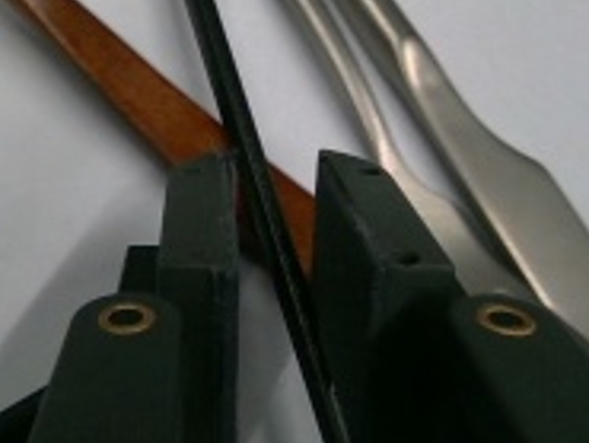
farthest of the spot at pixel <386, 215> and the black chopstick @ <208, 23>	black chopstick @ <208, 23>
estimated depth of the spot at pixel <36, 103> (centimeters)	12.1
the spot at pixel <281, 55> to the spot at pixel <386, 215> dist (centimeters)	6.7
